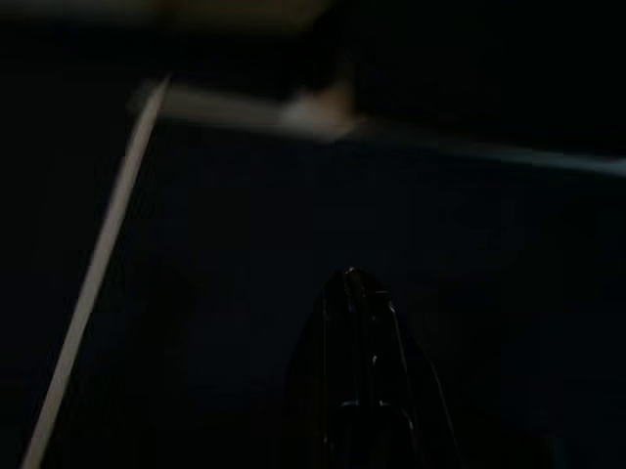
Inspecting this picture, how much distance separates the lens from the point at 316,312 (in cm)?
9.2

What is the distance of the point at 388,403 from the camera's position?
7.1cm

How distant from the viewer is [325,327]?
0.09 m
